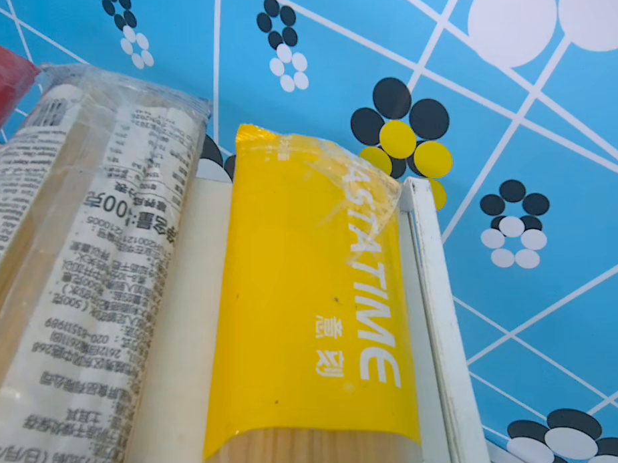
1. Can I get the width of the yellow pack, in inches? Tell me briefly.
The width of the yellow pack is 2.8 inches.
